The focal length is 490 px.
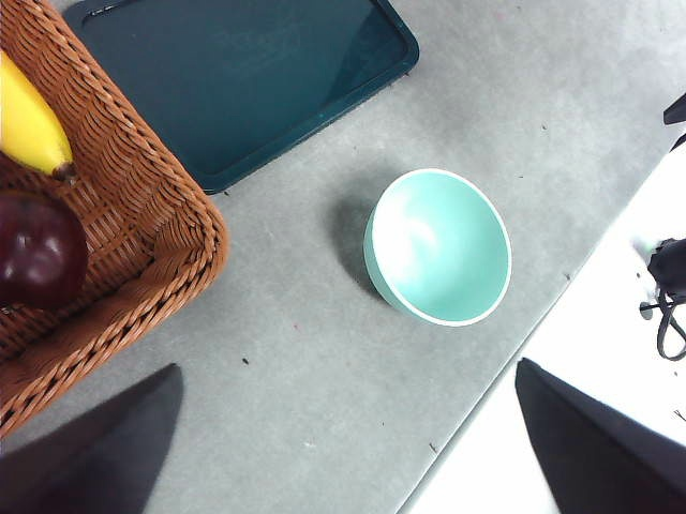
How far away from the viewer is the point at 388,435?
1.192 ft

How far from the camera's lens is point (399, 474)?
1.178 feet

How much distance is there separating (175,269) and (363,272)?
0.155 meters

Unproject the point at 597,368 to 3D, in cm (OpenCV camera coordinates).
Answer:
(23.3, 10.5, 46.2)

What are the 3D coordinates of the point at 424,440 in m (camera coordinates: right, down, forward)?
(0.057, 0.141, 0.374)

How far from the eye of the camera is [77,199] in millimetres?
313

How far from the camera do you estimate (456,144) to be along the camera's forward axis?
464mm

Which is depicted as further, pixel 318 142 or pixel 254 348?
pixel 318 142

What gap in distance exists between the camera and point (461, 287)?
0.391 m

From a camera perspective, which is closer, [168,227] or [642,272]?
[168,227]

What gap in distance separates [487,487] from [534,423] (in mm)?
317

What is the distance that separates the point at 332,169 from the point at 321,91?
6.9cm

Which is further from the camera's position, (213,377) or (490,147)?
(490,147)

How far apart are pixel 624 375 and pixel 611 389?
0.078 ft

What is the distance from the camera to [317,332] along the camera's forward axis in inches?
14.24

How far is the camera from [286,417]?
33.7 cm

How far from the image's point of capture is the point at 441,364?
398mm

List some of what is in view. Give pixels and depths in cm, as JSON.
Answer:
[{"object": "plum", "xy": [38, 252], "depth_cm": 24.3}, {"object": "basket", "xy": [140, 246], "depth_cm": 31.8}]
